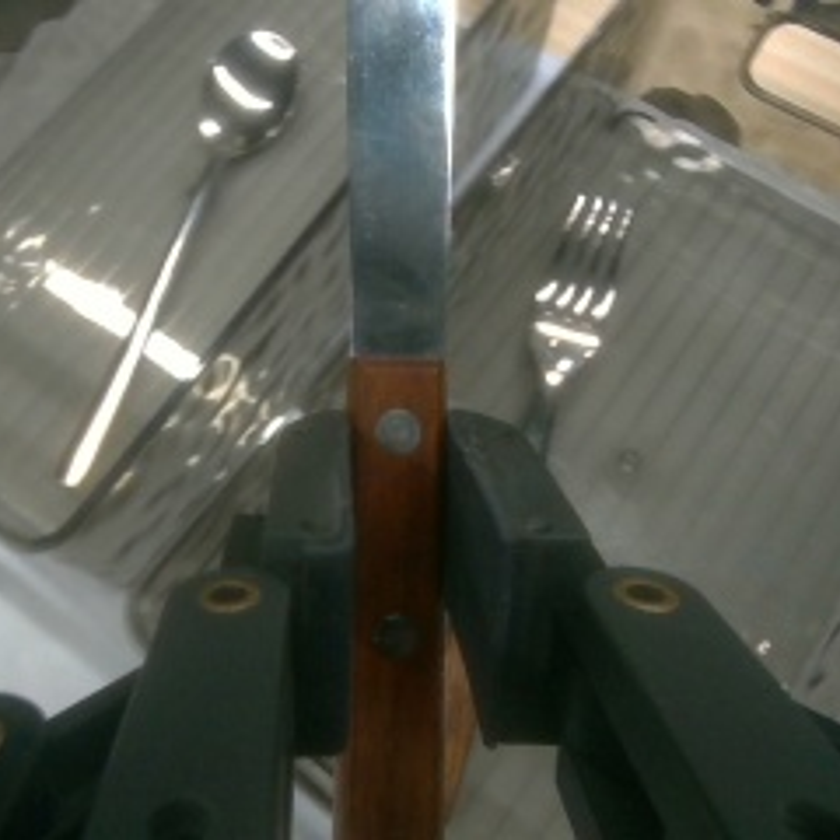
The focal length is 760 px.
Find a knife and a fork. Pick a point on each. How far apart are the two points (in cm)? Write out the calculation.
Knife: pixel (386, 656), depth ~ 9.0 cm
Fork: pixel (579, 292), depth ~ 26.8 cm
Difference in the image plane ~ 11.1 cm
Depth difference = 26.8 - 9.0 = 17.8 cm
Straight-line distance = sqrt(difference in the image plane**2 + depth difference**2) = sqrt(11.1**2 + 17.8**2) = 21.0 cm
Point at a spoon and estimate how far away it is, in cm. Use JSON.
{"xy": [253, 64], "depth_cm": 27.9}
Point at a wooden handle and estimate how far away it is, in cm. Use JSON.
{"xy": [386, 799], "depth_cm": 9.0}
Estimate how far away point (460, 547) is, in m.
0.085
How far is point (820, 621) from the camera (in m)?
0.229
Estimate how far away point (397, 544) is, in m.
0.090
